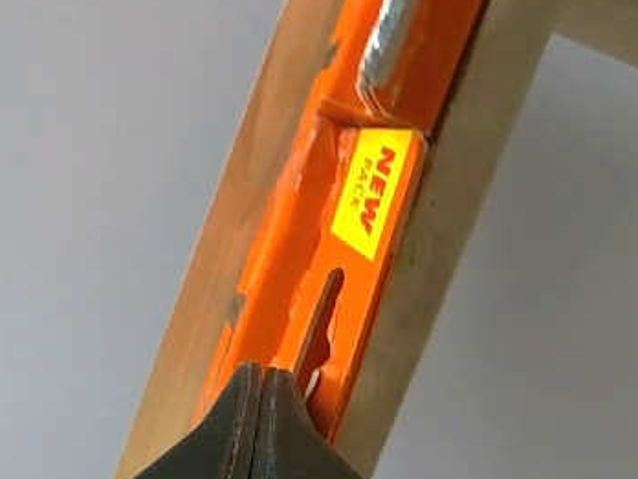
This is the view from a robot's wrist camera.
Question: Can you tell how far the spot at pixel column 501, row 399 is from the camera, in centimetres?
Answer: The camera is 46.4cm from the spot at pixel column 501, row 399.

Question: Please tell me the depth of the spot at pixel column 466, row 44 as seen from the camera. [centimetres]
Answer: Close to 15.6cm.

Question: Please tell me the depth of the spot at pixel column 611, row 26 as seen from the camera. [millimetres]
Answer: 316mm, roughly.

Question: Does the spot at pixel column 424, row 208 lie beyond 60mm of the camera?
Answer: yes

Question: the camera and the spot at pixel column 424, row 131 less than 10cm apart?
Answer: no

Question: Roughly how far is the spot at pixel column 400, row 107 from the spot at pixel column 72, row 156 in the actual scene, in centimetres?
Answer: approx 32.9cm

